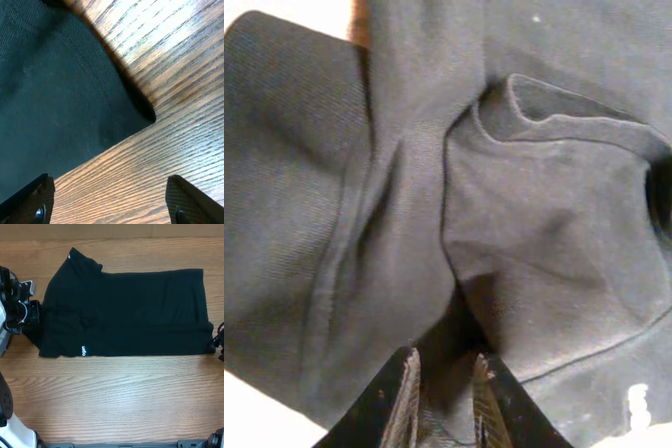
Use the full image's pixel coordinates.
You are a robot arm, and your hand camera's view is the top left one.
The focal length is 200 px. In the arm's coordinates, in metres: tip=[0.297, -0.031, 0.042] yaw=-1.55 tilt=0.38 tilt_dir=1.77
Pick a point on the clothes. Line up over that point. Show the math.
Clothes: at (5, 93)
Where the gripper would land: (137, 130)
Offset right in the picture ~ -0.107 m
Offset up in the picture ~ 0.012 m
Picture right, in the arm's axes = (cos(yaw), sin(yaw)) = (cos(-1.55), sin(-1.55)) = (0.021, -1.000)
Picture up, in the arm's axes = (-sin(yaw), cos(yaw)) = (1.000, 0.021)
Move = offset right * picture right + offset up * picture up = -0.107 * (0.021, -1.000) + 0.012 * (1.000, 0.021) = (0.010, 0.107) m
Goal = tip + move = (0.297, -0.031) + (0.010, 0.107) = (0.307, 0.076) m
Length of the move = sqrt(0.010**2 + 0.107**2) = 0.107 m
Lined up already (within 0.02 m)? 0.107 >= 0.02, so no
